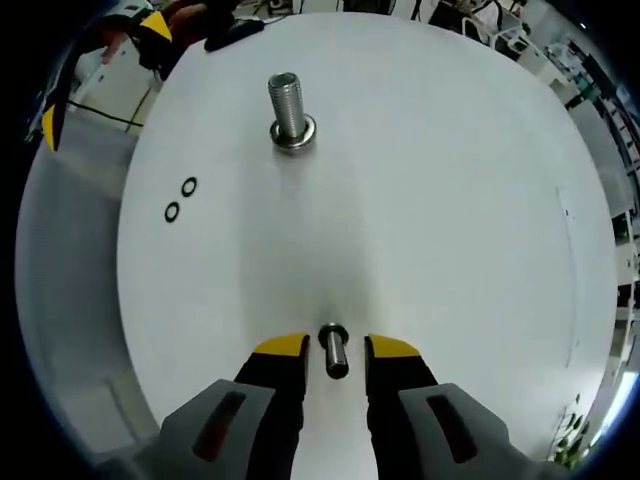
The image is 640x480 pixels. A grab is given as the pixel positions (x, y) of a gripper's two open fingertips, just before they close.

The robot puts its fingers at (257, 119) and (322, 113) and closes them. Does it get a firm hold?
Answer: Yes

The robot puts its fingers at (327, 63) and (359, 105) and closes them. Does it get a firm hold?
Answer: No

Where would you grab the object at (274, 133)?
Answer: [[260, 122], [319, 109]]

